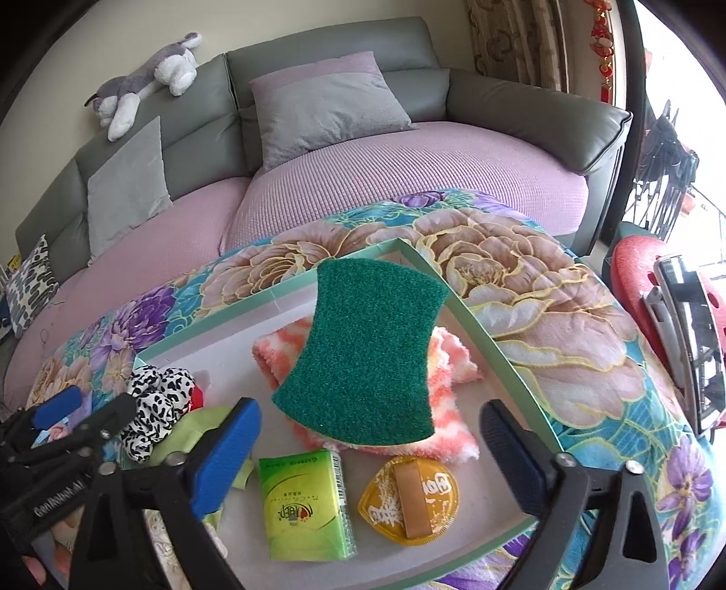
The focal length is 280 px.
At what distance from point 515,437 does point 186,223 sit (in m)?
0.674

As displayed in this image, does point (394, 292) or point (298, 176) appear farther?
point (298, 176)

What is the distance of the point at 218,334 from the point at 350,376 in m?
0.173

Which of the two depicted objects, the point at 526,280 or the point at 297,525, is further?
the point at 526,280

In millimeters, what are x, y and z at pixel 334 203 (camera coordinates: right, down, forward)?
(-52, -183, 407)

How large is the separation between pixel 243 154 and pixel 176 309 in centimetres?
71.9

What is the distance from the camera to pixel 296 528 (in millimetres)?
113

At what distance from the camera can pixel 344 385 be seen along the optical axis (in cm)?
12.3

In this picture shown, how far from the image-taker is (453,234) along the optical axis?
0.275m

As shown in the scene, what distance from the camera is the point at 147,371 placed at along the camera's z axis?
154 mm

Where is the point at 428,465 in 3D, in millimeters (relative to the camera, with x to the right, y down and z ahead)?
(32, 77, 131)

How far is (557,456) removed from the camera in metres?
0.062

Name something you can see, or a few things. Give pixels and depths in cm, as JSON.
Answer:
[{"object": "orange sealed cup", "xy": [409, 495], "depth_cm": 12.2}, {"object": "sofa", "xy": [409, 182], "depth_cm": 40.7}, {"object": "green tissue pack", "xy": [304, 508], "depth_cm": 11.9}, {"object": "green-and-yellow sponge", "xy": [372, 359], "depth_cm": 12.9}, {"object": "pink-orange towel", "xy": [454, 363], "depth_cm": 14.7}]

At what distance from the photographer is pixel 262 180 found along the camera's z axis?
1.855ft

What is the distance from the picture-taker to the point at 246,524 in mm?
134

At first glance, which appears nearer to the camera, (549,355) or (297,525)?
(297,525)

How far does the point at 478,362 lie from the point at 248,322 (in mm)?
196

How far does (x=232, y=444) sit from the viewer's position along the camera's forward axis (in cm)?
8.2
